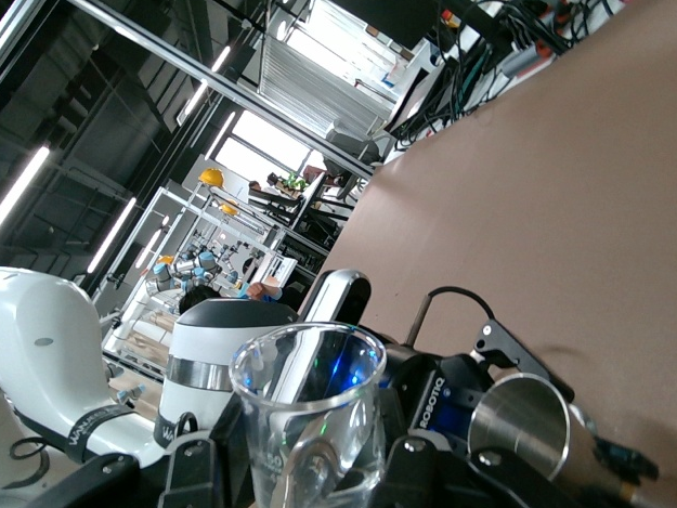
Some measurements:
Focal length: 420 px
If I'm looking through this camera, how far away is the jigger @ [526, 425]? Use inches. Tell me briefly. The camera is separated from the jigger @ [526, 425] by 6.9 in.
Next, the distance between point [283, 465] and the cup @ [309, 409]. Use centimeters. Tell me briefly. The distance of point [283, 465] from the cup @ [309, 409] is about 2.3 cm.
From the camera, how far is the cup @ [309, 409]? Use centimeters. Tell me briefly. The cup @ [309, 409] sits 12.9 cm from the camera.
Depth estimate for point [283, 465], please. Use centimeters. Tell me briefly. From the lens, point [283, 465] is about 13.5 cm away.
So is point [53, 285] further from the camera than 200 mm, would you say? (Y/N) Y
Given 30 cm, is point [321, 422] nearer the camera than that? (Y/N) Y
